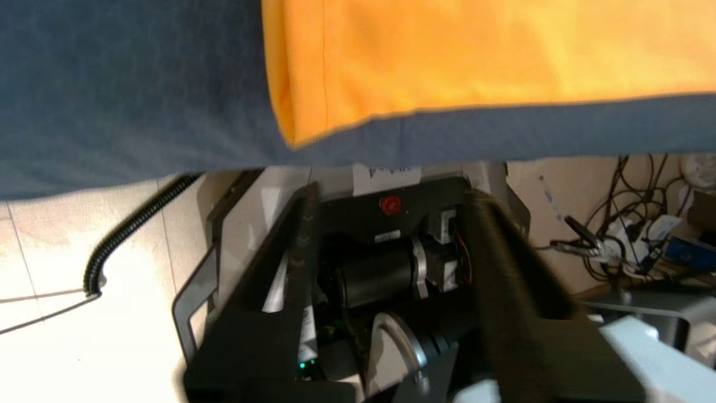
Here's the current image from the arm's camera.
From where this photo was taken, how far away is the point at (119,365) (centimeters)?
70.5 cm

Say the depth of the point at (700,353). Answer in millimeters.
342 mm

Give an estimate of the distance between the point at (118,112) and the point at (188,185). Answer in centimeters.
57.3 cm

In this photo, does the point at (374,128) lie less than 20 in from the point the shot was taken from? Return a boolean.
True

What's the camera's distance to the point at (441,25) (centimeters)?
13.2 cm

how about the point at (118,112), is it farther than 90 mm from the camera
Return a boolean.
True

